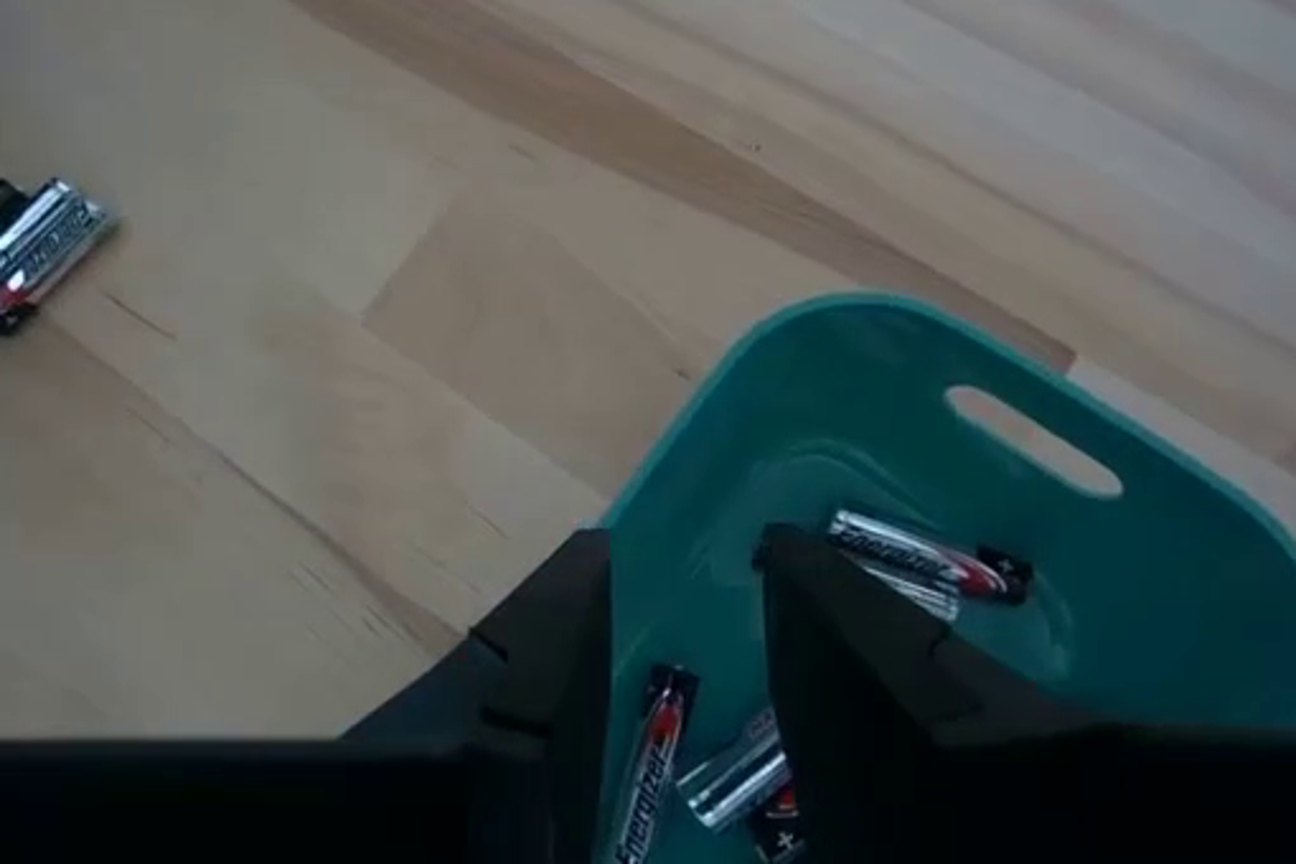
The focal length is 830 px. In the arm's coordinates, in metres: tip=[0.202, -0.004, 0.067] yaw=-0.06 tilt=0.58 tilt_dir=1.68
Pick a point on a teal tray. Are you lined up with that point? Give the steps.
Teal tray: pixel (1149, 598)
Where the gripper would land: (680, 567)
Error right in the image ≈ 0.087 m
Error up in the image ≈ -0.007 m
Image right, in the arm's axes = (cos(yaw), sin(yaw)) = (cos(-0.06), sin(-0.06)) = (0.998, -0.060)
Image up, in the arm's axes = (-sin(yaw), cos(yaw)) = (0.060, 0.998)
Move = error right × image right + error up × image up = 0.087 × (0.998, -0.060) + (-0.007) × (0.060, 0.998) = (0.086, -0.012) m
New position = tip + move = (0.202, -0.004) + (0.086, -0.012) = (0.288, -0.016) m
Length of the move = √(0.086² + (-0.012)²) = 0.087 m
Lined up (within 0.02 m)? 0.087 ≥ 0.02, so no
